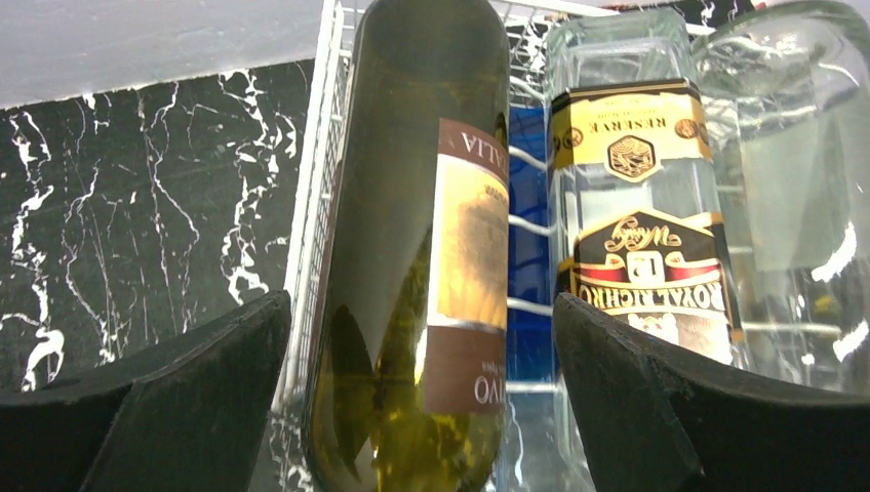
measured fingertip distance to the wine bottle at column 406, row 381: 0.027 meters.
